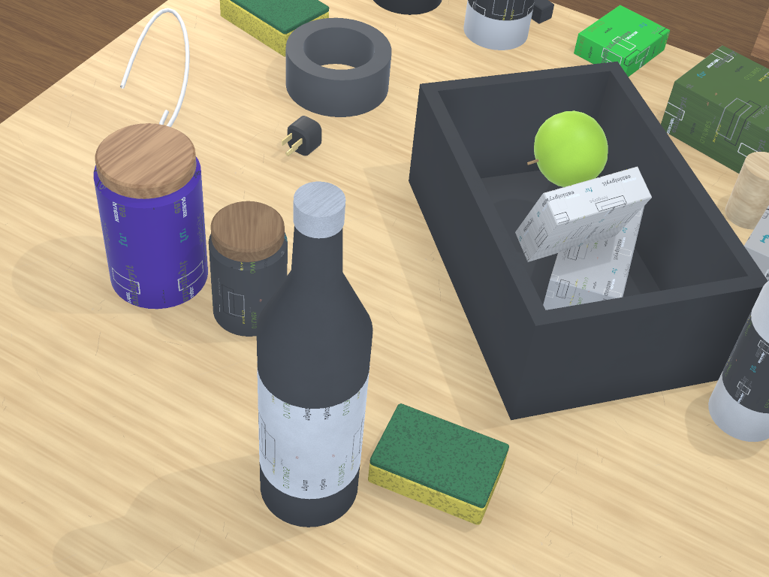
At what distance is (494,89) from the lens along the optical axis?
1020mm

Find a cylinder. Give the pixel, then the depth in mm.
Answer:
(750, 191), 1054 mm

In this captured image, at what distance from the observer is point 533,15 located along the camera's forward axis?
1.302 m

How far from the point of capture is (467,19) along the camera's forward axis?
1263 millimetres

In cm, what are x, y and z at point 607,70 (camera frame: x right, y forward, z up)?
(21.3, 104.3, 20.7)

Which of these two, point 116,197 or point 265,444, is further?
point 116,197

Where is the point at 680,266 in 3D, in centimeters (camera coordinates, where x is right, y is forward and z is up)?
(26.2, 97.2, 2.0)

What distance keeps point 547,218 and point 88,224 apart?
0.436 metres

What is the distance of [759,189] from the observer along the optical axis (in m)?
1.047

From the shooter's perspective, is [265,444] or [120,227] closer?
[265,444]

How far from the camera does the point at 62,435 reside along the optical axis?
86.5 centimetres

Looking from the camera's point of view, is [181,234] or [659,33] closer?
[181,234]

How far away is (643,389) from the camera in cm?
92.7

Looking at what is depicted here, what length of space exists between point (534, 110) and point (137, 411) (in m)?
0.470

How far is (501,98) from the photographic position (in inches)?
40.62

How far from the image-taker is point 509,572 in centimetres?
81.1

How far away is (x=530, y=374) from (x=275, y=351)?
254 mm

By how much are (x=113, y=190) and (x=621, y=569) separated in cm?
48.7
